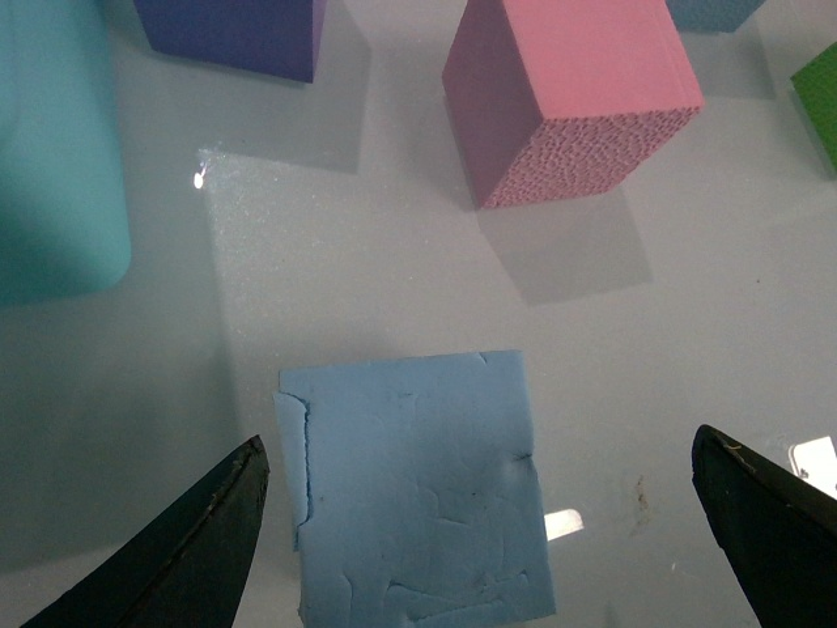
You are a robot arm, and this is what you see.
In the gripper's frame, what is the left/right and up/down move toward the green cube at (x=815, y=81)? right by 0.186 m and up by 0.044 m
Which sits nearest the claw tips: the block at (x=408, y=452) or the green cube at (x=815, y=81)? the block
